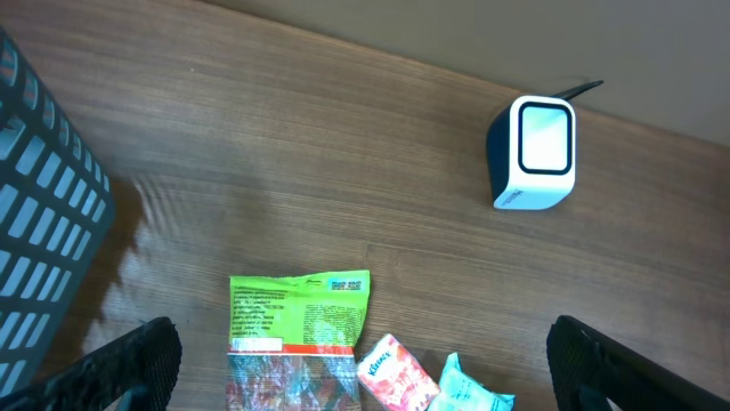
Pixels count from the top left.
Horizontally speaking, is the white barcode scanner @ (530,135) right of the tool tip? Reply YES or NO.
YES.
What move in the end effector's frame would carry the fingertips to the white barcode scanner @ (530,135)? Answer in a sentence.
It's 19.2 cm to the right, 4.3 cm down and 35.2 cm forward.
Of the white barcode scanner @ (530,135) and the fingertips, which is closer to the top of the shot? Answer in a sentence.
The white barcode scanner @ (530,135) is closer to the top edge than the fingertips.
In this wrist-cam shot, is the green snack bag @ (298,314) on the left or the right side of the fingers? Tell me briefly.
My answer: left.
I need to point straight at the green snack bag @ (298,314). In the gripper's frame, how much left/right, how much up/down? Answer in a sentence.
Move the gripper 6.6 cm to the left and 18.3 cm down.
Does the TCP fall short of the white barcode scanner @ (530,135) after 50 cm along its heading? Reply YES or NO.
NO.
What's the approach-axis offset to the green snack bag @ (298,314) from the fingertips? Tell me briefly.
It's 20.9 cm.
